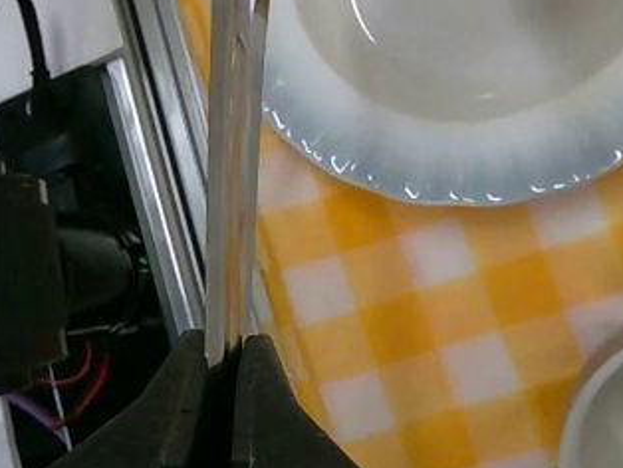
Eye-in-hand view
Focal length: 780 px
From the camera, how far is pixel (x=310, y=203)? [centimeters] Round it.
33 centimeters.

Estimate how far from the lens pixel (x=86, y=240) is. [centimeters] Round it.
34 centimeters.

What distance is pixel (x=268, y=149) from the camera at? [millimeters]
332 millimeters.

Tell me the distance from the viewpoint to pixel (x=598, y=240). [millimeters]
307 millimeters.

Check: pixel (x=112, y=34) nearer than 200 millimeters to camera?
No.

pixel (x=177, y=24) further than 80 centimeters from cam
No.

